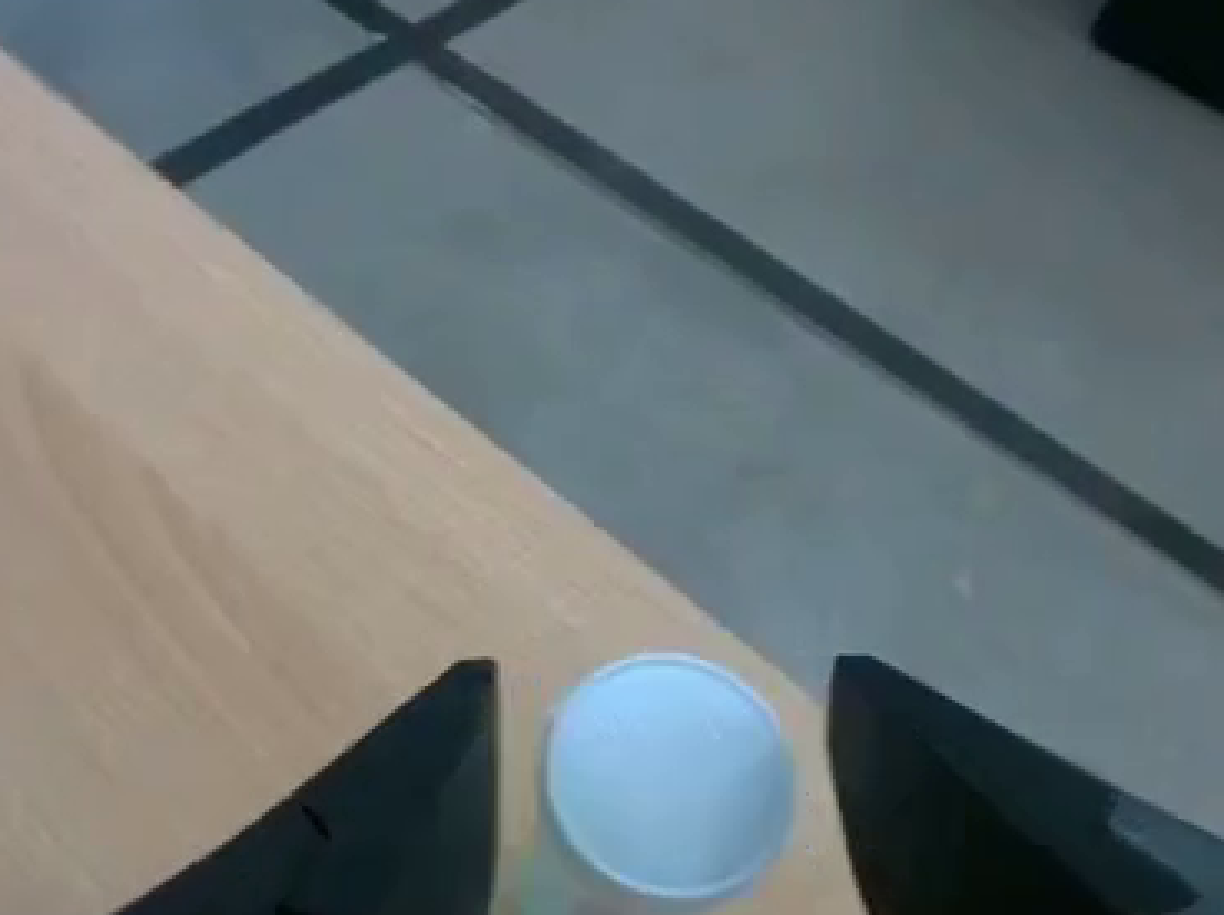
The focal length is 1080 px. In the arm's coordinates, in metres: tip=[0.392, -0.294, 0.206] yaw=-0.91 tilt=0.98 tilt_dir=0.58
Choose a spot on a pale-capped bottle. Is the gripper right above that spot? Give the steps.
Pale-capped bottle: at (661, 784)
Where the gripper would land: (687, 723)
Offset right in the picture ≈ -0.003 m
Offset up in the picture ≈ -0.007 m
Picture right, in the arm's axes = (cos(yaw), sin(yaw)) = (cos(-0.91), sin(-0.91)) = (0.614, -0.790)
Picture up, in the arm's axes = (-sin(yaw), cos(yaw)) = (0.790, 0.614)
Move = offset right × picture right + offset up × picture up = -0.003 × (0.614, -0.790) + (-0.007) × (0.790, 0.614) = (-0.007, -0.002) m
Goal = tip + move = (0.392, -0.294) + (-0.007, -0.002) = (0.385, -0.296) m
Distance to move = √((-0.007)² + (-0.002)²) = 0.007 m
Lined up (within 0.02 m)? 0.007 < 0.02, so yes
